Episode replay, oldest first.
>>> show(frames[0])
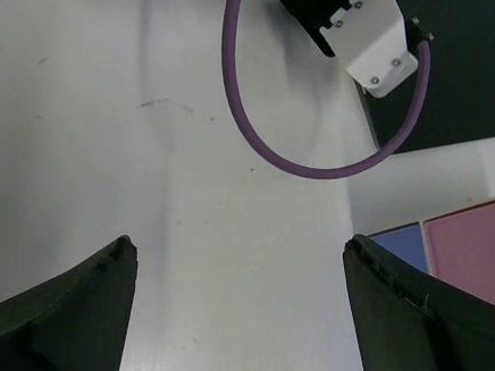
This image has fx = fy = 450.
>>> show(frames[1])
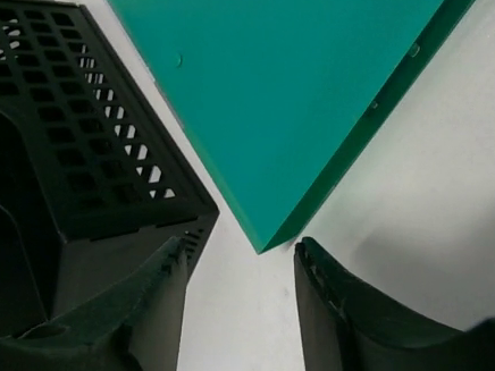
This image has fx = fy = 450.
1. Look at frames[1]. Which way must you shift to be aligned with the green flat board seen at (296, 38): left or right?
The green flat board seen at (296, 38)? right.
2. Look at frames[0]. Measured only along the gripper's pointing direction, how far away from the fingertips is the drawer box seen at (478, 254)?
Roughly 6.4 centimeters.
